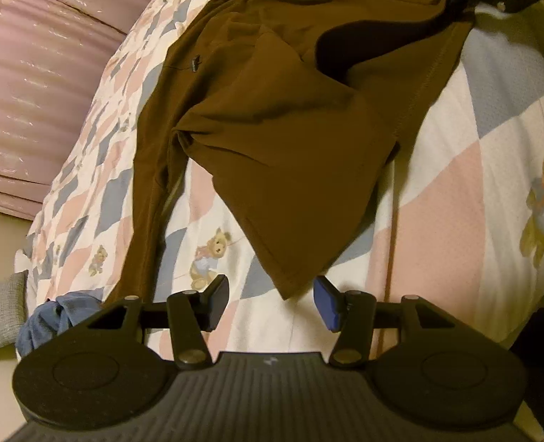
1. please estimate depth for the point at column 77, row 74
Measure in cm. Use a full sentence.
The depth of the point at column 77, row 74 is 116 centimetres.
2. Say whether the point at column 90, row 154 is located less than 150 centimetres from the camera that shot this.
yes
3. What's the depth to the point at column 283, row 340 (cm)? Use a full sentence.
Measured from the camera, the point at column 283, row 340 is 21 centimetres away.
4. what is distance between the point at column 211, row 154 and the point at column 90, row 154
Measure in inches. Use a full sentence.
The 3D distance between the point at column 211, row 154 and the point at column 90, row 154 comes to 30 inches.
